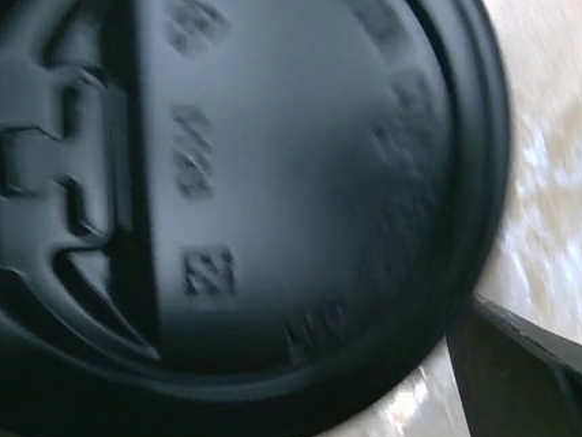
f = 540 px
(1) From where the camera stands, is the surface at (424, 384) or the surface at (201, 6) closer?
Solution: the surface at (201, 6)
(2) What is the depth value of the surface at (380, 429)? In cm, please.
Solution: 18.9 centimetres
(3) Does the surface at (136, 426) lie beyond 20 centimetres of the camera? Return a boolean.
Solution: false
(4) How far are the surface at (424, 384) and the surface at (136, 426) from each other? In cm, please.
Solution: 13.9 centimetres
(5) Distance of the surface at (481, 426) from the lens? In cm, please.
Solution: 12.0 centimetres
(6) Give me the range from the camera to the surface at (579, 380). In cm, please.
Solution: 8.2 centimetres
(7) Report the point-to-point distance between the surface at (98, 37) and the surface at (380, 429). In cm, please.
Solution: 16.7 centimetres
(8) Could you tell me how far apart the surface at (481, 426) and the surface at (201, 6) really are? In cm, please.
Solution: 10.6 centimetres
